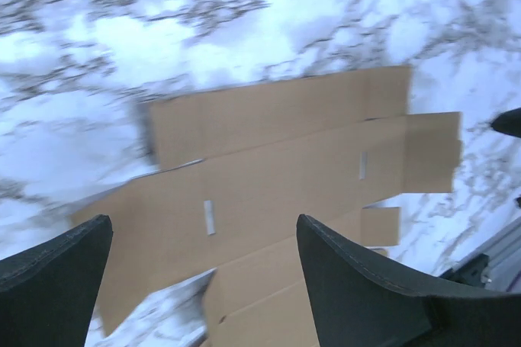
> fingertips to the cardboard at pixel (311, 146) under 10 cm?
No
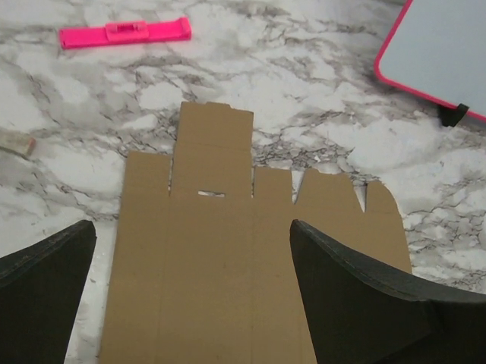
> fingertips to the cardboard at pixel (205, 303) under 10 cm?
No
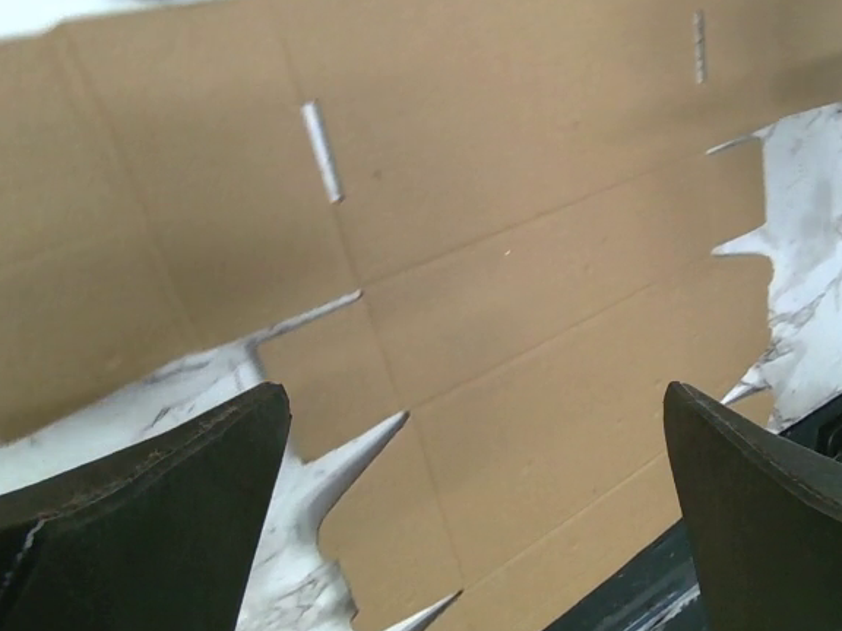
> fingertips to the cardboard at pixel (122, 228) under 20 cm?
Yes
